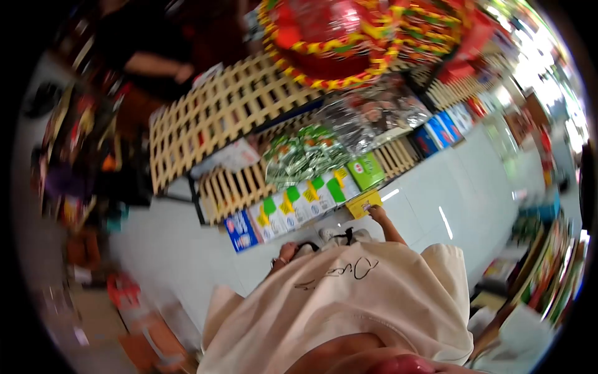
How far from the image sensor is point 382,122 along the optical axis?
726 millimetres

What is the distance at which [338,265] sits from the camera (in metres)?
0.294

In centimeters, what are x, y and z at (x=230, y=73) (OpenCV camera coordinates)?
(-24.9, -38.8, 53.1)

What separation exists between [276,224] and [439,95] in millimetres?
1149

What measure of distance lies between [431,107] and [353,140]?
495 mm

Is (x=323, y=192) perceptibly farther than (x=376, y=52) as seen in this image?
Yes

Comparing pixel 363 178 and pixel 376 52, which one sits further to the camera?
pixel 363 178

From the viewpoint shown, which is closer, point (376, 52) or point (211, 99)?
point (376, 52)

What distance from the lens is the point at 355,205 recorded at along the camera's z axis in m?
1.244

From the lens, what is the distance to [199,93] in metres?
0.536

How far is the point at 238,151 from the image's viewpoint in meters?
0.668

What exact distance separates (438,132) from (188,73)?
1418 millimetres

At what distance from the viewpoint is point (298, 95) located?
0.486 metres

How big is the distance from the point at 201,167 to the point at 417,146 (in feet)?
3.901

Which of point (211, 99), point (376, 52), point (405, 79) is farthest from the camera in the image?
point (405, 79)

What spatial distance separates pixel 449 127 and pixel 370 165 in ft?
1.955

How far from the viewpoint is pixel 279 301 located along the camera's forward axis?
0.253m

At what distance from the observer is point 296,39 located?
298 millimetres

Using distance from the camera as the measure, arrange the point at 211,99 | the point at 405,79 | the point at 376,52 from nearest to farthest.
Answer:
the point at 376,52
the point at 211,99
the point at 405,79

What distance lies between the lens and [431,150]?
931mm

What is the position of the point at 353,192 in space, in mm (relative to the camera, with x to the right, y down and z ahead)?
(245, 22, 927)

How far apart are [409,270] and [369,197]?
1.025 meters

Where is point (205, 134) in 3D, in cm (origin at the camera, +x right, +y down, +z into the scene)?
(-28.8, -15.8, 49.5)
